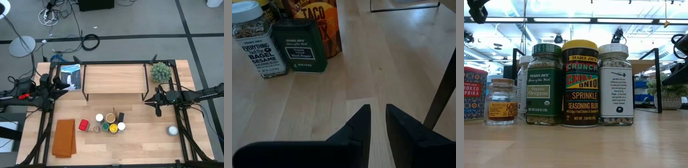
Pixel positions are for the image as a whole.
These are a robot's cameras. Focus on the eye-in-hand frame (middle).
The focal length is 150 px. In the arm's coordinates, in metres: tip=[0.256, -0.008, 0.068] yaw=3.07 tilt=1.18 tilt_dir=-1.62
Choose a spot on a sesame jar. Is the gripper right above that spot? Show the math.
Sesame jar: at (254, 39)
Spot straight below the gripper: (377, 154)
Error right in the image ≈ -0.161 m
Error up in the image ≈ 0.125 m
Image right, in the arm's axes = (cos(yaw), sin(yaw)) = (cos(3.07), sin(3.07)) = (-0.997, 0.072)
Image up, in the arm's axes = (-sin(yaw), cos(yaw)) = (-0.072, -0.997)
Move = error right × image right + error up × image up = -0.161 × (-0.997, 0.072) + 0.125 × (-0.072, -0.997) = (0.152, -0.136) m
Target = tip + move = (0.256, -0.008) + (0.152, -0.136) = (0.408, -0.144) m
Distance to move = √(0.152² + (-0.136)²) = 0.204 m
Lined up (within 0.02 m)? 0.204 ≥ 0.02, so no
